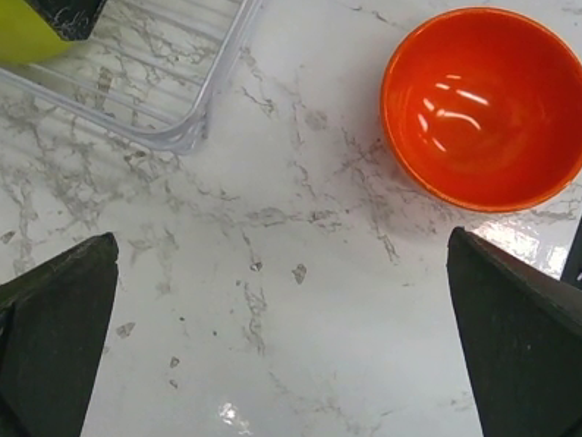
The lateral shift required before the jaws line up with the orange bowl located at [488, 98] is 119 mm to the right.
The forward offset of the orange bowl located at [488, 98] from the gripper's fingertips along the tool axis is 165 mm.
